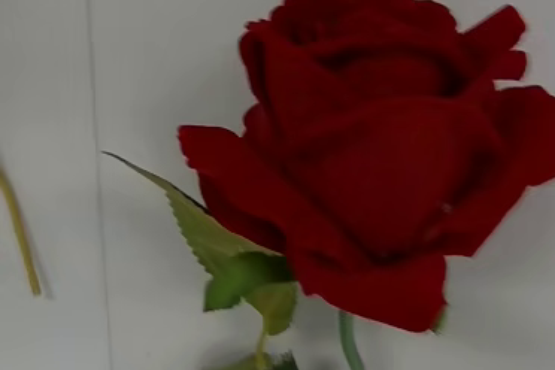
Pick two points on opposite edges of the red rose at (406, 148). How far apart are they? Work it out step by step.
Physical span ~ 6.8 cm
Endpoints: (254, 23), (497, 223)
Span in pixels = sqrt((497 - 254)**2 + (223 - 23)**2) = 315 px
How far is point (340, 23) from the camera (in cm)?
13.9
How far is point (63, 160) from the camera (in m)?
0.198
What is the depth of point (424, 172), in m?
0.119
